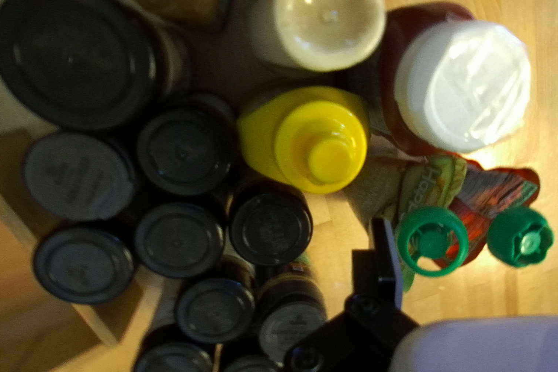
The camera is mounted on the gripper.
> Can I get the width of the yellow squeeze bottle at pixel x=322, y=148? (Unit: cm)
4.7 cm
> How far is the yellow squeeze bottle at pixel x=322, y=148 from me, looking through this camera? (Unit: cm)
14.7 cm
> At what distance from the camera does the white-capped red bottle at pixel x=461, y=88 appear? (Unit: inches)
6.2 in
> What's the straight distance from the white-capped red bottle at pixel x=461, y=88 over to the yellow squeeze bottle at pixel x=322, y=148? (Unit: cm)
6.2 cm
